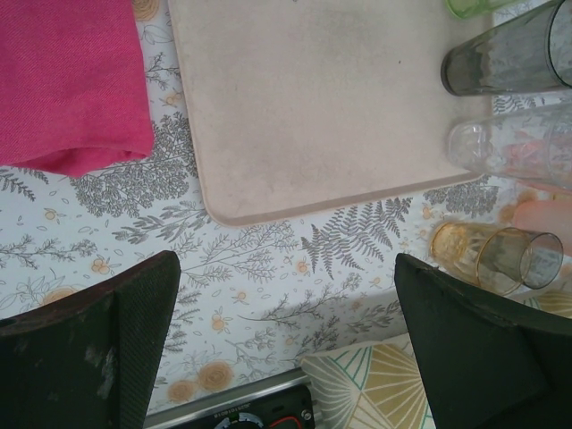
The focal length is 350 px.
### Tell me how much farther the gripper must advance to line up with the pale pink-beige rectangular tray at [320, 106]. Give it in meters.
0.261 m from the fingertips.

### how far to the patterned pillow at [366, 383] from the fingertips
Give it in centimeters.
That's about 27.4 cm.

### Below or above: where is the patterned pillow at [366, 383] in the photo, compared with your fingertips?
The patterned pillow at [366, 383] appears below the fingertips in the photo.

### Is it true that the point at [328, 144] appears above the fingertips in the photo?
Yes.

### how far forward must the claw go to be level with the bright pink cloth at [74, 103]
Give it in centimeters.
Still 16.7 cm.

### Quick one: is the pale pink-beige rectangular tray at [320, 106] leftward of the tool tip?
No.

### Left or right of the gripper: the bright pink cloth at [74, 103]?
That's left.

